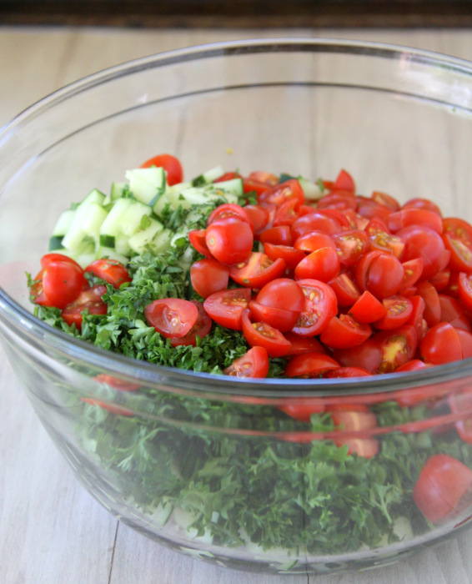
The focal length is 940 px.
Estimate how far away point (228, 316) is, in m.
0.356
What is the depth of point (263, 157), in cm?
52.8
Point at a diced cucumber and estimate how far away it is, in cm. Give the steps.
Position in the image: (84, 224)
Opposite edges: (68, 249), (103, 195)
Size in the image = sqrt((103 - 68)^2 + (249 - 195)^2) = 64 px
Actual size ≈ 2.9 cm
Distance from the camera = focal length * actual size / size in the image = 940 * 2.9 / 64 = 42.6 cm
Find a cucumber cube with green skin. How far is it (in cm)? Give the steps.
Position in the image: (147, 183)
Opposite edges: (129, 183), (165, 183)
Size in the image = 165 - 129 = 36 px
Actual size ≈ 1.6 cm
Distance from the camera = focal length * actual size / size in the image = 940 * 1.6 / 36 = 41.8 cm
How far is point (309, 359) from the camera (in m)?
0.350
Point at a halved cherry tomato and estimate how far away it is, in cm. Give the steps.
Position in the image: (319, 223)
Opposite edges: (291, 228), (347, 219)
Size in the image = sqrt((347 - 291)^2 + (228 - 219)^2) = 57 px
Actual size ≈ 2.3 cm
Distance from the camera = focal length * actual size / size in the image = 940 * 2.3 / 57 = 37.9 cm
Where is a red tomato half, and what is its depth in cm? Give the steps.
Position in the image: (315, 307)
Opposite edges: (308, 335), (322, 282)
Size in the image = sqrt((322 - 308)^2 + (335 - 282)^2) = 55 px
Actual size ≈ 2.1 cm
Distance from the camera = focal length * actual size / size in the image = 940 * 2.1 / 55 = 35.9 cm
